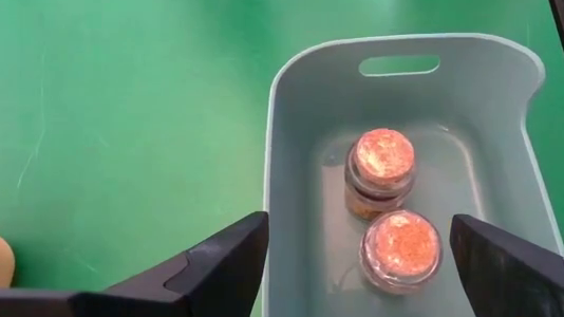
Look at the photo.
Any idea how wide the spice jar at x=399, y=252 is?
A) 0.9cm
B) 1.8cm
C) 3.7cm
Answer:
C) 3.7cm
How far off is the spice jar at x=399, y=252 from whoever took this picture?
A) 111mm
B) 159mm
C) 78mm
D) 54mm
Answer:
B) 159mm
